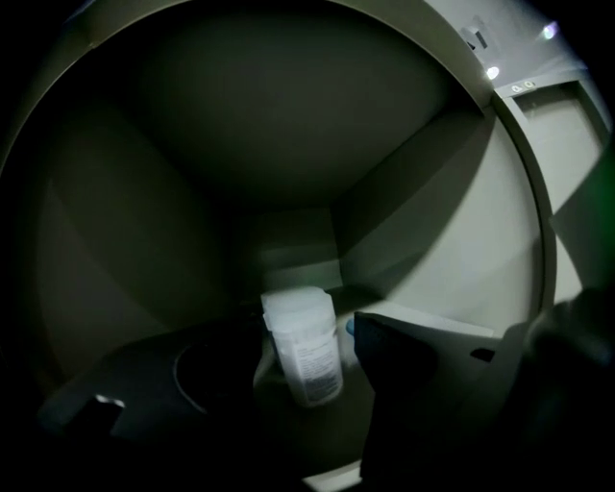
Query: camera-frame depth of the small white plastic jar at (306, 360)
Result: 6.7cm
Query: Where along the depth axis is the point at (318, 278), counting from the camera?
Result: 39.1cm
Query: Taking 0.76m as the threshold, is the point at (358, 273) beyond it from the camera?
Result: no
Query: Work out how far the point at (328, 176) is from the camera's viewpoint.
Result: 22.9cm
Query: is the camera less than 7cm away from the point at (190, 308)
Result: no
